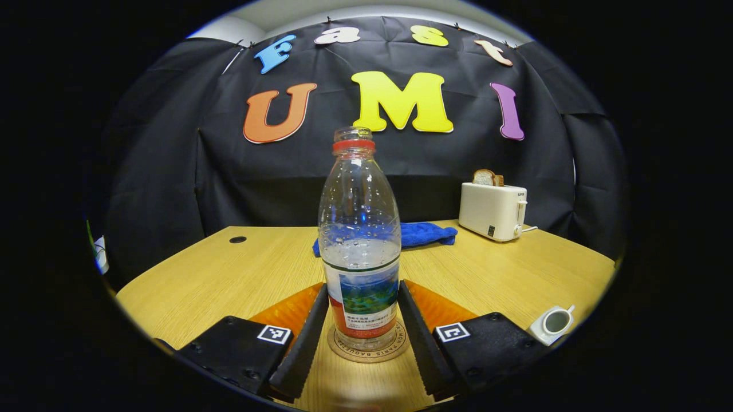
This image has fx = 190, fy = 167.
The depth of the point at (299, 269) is 30.8 cm.
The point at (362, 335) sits 11.9 cm from the camera.
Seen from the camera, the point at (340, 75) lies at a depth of 49.7 cm.
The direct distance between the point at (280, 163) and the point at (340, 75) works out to 43.7 cm.
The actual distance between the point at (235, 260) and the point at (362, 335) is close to 34.7 cm.
